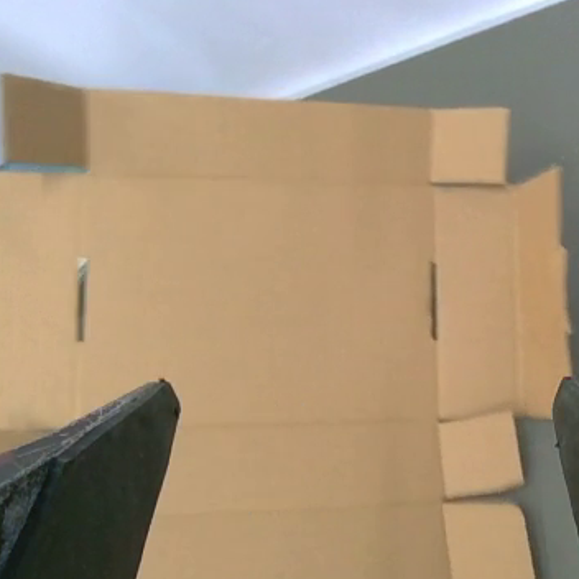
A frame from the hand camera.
the brown corrugated cardboard paper box at (338, 283) forward separation from the jaw tips along the gripper's pointing direction (centimeters) ... 22.1
the brown corrugated cardboard paper box at (338, 283) lateral position vs fingertips (centimeters; count right as positive) ... -2.5
